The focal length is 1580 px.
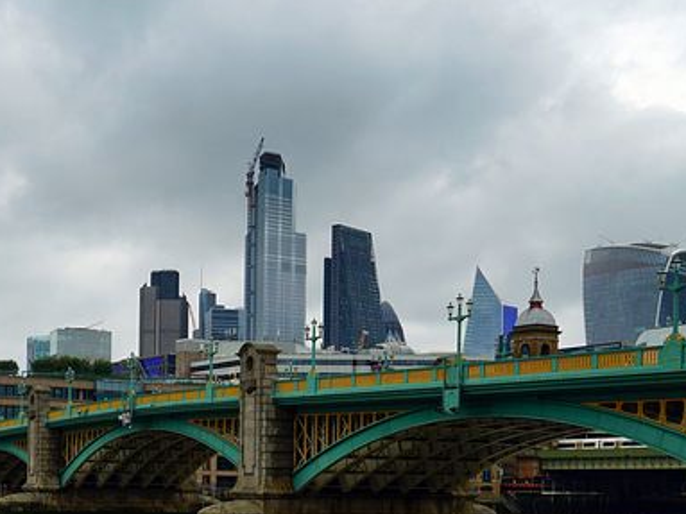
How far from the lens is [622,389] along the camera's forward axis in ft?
148

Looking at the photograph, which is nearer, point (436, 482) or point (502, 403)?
point (502, 403)

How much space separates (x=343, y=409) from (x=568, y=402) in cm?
1307

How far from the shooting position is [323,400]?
194 ft

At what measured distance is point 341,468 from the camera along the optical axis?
60.4m

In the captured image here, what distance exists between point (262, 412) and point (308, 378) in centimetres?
285

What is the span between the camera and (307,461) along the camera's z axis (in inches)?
2421

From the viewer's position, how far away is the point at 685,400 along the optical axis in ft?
142

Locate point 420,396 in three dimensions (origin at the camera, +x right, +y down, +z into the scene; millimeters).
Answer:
(2587, 4748, 53994)

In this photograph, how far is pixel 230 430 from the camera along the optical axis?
230ft

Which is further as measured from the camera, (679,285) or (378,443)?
(378,443)

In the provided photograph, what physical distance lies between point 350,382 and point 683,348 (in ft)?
61.8

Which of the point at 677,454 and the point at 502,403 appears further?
the point at 502,403

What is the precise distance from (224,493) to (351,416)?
9498 millimetres

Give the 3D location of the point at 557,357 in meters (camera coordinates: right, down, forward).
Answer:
(6.38, 3.01, 47.97)

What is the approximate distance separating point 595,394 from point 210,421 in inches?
1144

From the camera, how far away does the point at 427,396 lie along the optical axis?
176 ft

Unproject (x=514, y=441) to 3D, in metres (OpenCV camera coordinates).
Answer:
(6.38, 6.90, 59.76)

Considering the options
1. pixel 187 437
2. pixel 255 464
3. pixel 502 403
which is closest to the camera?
pixel 502 403

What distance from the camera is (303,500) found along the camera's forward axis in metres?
61.8

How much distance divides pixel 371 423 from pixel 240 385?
27.6 ft

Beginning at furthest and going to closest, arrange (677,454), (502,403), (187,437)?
(187,437), (502,403), (677,454)

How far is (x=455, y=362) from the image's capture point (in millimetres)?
51330
